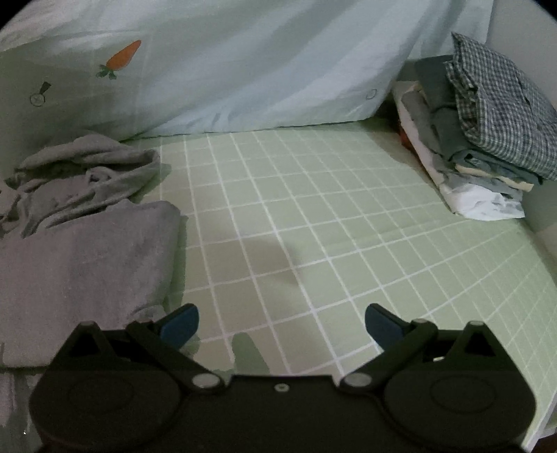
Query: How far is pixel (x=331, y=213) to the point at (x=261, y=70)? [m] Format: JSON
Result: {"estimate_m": 0.250}
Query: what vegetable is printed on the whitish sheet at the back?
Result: carrot
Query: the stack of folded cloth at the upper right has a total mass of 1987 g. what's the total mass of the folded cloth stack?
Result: 1987 g
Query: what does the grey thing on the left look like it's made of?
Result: soft fabric
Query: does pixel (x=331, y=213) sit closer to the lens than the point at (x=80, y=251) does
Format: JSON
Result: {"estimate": false}
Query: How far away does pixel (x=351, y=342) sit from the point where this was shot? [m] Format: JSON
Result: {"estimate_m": 0.199}
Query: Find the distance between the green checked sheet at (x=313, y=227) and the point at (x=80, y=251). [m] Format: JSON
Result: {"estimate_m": 0.243}
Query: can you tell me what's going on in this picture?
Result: a two-fingered black gripper is over a pale green checked surface, with a grey piece of clothing or cloth on the left and a stack of folded fabric at the upper right.
